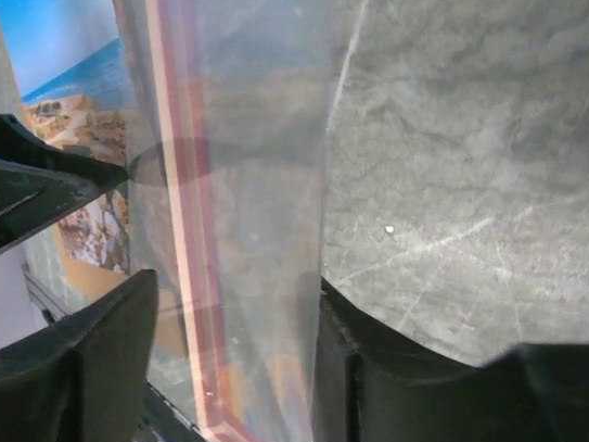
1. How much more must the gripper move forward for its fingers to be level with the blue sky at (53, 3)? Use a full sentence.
The gripper's remaining advance to be level with the blue sky at (53, 3) is 0.332 meters.
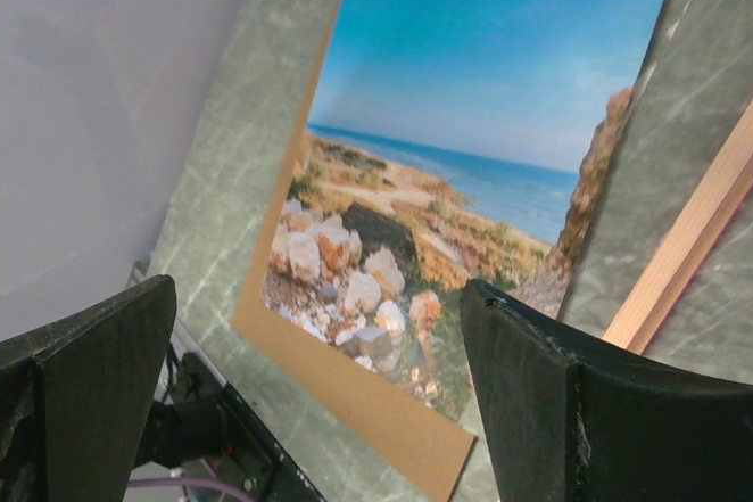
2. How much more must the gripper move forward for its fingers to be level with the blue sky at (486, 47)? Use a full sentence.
The gripper's remaining advance to be level with the blue sky at (486, 47) is 0.285 meters.
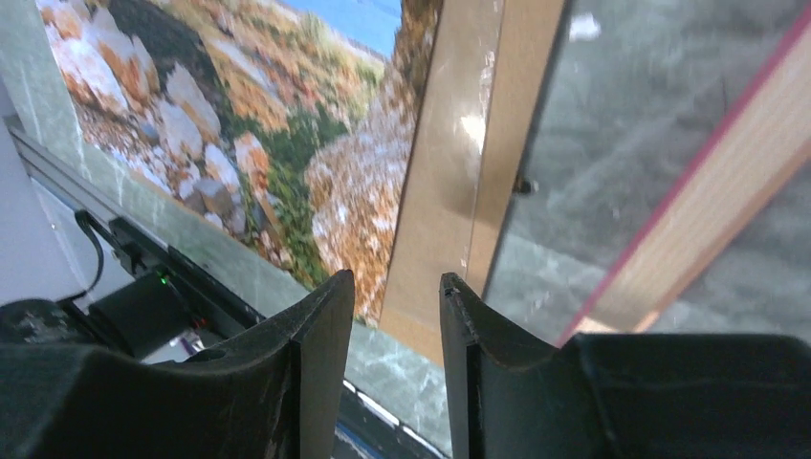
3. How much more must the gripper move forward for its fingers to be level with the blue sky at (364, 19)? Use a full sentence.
The gripper's remaining advance to be level with the blue sky at (364, 19) is 0.078 meters.
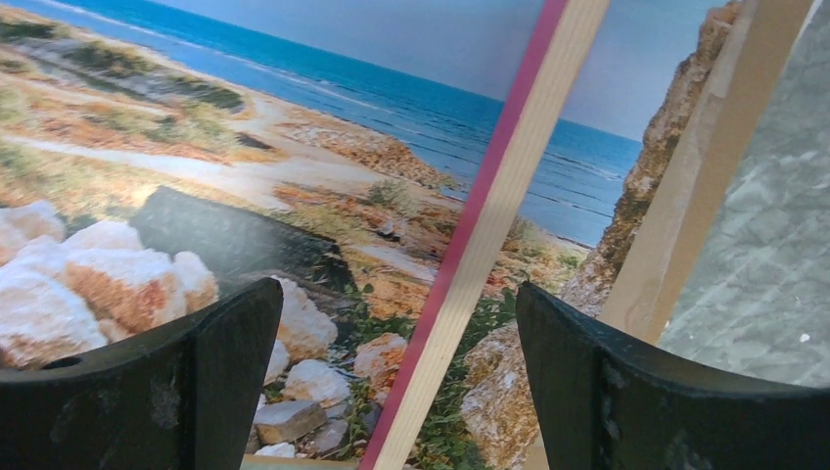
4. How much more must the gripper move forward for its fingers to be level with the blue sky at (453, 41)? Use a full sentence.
The gripper's remaining advance to be level with the blue sky at (453, 41) is 0.078 meters.
